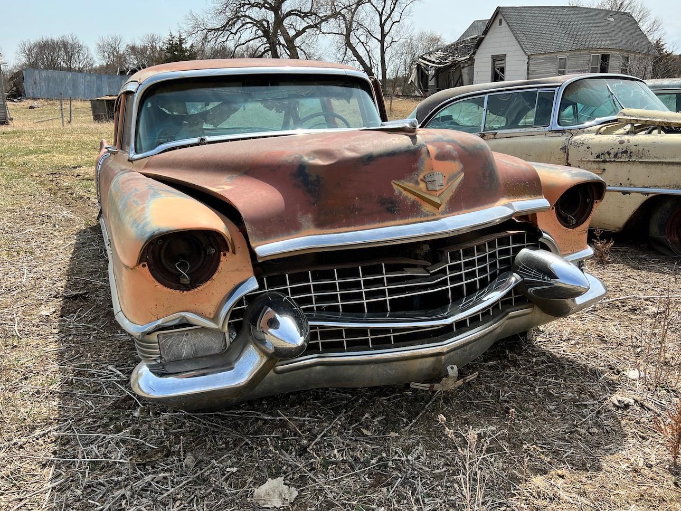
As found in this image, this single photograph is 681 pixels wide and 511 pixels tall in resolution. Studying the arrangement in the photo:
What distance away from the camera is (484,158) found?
2.34 m

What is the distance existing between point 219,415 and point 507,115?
4357 millimetres

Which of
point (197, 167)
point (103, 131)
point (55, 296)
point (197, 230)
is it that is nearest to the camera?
point (197, 230)

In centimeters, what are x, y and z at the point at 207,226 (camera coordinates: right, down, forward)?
(-45, -10, 178)

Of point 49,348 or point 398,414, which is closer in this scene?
point 398,414

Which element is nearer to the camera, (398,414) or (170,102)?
(398,414)

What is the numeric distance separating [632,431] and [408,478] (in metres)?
1.04

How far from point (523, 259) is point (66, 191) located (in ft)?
22.0

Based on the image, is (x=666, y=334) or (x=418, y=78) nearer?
(x=666, y=334)

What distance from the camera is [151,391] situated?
184 cm

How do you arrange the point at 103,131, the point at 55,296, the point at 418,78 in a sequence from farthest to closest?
1. the point at 418,78
2. the point at 103,131
3. the point at 55,296

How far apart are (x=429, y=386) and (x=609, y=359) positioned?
3.98 ft

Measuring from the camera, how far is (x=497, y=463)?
6.82 feet

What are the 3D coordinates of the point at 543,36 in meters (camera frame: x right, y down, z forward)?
(9.65, -10.43, 25.28)

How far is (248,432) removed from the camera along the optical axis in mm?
2262

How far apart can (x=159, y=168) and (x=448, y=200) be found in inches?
53.9

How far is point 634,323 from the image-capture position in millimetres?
3344

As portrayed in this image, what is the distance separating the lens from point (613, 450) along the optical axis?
2.16m

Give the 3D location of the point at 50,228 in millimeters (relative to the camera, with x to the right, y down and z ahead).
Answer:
(-3015, -278, 5535)

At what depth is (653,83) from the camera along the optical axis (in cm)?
702

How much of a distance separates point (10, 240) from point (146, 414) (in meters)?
3.55

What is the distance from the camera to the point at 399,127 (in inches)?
89.4

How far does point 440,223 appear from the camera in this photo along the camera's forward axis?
2.08 meters
